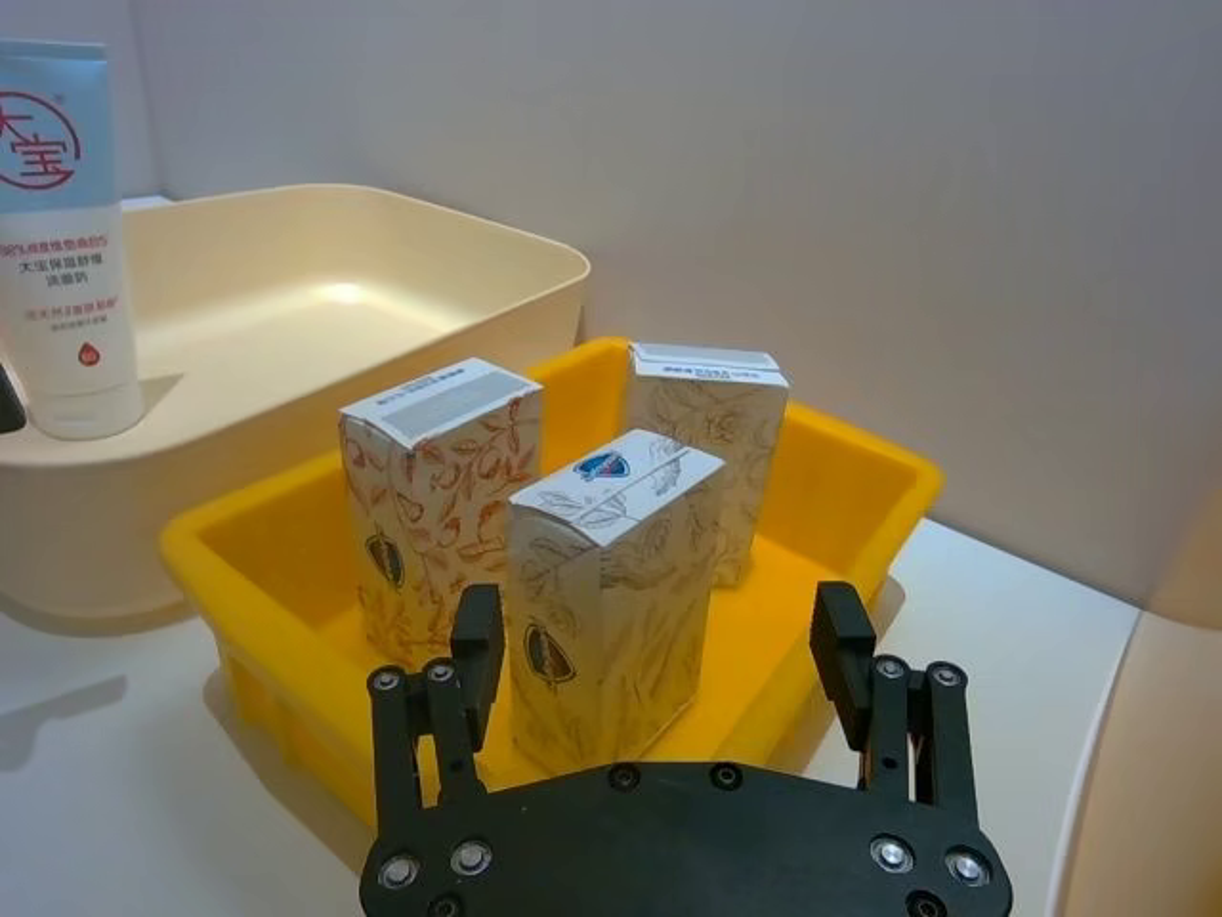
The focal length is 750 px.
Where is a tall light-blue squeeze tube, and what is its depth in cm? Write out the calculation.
Pixel: (67, 232)
Endpoints: (37, 41), (78, 440)
Apparent size = sqrt((78 - 37)^2 + (440 - 41)^2) = 401 px
True size: about 17.7 cm
Depth = focal length * true size / apparent size = 750 * 17.7 / 401 = 33.1 cm
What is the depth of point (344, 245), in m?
0.56
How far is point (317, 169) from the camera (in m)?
0.60
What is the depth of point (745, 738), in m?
0.19
